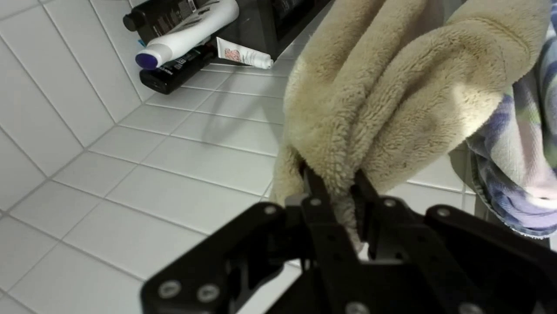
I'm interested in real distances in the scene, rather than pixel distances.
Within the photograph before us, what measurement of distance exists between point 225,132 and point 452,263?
0.48 metres

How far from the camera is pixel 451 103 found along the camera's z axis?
152 millimetres

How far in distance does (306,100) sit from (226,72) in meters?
0.55

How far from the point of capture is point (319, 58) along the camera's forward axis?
0.18m

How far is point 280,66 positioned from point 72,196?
0.45 meters

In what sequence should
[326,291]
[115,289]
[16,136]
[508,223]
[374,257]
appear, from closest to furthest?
[326,291], [374,257], [508,223], [115,289], [16,136]

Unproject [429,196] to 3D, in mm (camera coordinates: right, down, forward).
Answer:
(177, 47, 376)

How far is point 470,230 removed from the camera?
10.9 cm

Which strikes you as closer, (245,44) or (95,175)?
(95,175)

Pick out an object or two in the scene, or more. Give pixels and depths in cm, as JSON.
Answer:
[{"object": "beige plush towel", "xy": [396, 100], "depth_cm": 15.5}]

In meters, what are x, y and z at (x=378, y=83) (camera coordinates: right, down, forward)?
(0.049, -0.036, 0.157)

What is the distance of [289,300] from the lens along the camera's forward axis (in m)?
0.08

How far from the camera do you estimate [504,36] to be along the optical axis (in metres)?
0.15

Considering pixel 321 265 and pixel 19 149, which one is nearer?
pixel 321 265

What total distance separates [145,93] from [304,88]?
22.60 inches

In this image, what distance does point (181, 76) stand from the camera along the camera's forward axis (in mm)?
653

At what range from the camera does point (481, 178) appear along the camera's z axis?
0.34 m

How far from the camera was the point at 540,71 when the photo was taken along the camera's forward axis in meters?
0.32
